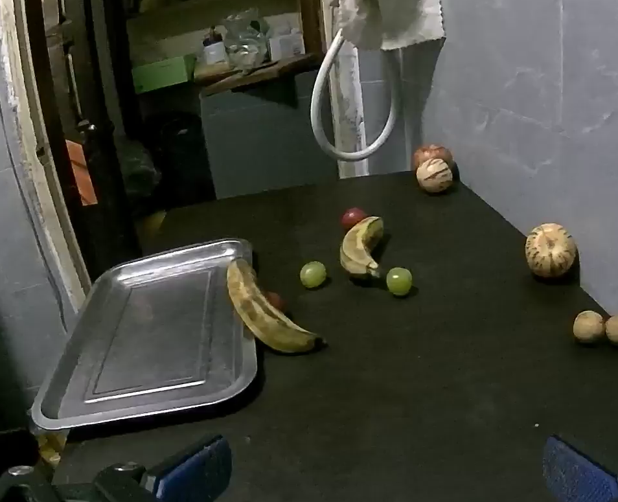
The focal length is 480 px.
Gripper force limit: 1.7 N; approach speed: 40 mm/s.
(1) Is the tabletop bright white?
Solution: No, it's black.
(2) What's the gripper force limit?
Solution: 1.7 N
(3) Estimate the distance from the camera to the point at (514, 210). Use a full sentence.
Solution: In camera coordinates, the point at (514, 210) has a depth of 57.2 cm.
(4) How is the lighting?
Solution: Rather dim.
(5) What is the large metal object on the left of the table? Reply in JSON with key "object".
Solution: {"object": "tray"}
